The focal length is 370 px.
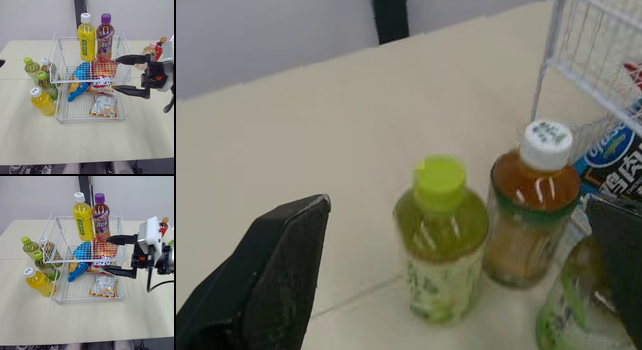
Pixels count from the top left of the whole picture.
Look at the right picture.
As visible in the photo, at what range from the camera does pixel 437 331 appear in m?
0.301

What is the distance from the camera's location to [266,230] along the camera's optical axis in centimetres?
7.4

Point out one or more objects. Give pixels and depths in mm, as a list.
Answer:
- green-capped bottle (442, 237): 217 mm

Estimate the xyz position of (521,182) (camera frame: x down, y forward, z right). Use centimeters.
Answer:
(0.5, 23.5, 7.2)

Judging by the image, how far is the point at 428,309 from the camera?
275mm

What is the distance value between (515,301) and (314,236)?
262 millimetres

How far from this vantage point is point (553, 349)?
25.6cm

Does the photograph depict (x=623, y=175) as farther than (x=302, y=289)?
Yes

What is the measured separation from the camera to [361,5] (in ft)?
2.281

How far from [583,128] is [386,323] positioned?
0.260 m

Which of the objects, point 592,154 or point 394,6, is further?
point 394,6

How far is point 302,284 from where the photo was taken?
7.9 cm

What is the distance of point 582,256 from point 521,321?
11.6 cm

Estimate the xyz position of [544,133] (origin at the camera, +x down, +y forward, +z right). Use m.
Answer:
(-0.025, 0.219, 0.081)

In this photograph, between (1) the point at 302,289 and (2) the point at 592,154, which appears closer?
(1) the point at 302,289

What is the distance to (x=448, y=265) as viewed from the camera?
224 millimetres

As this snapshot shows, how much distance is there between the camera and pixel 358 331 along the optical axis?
30.6 cm

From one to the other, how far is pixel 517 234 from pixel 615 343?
3.28 inches
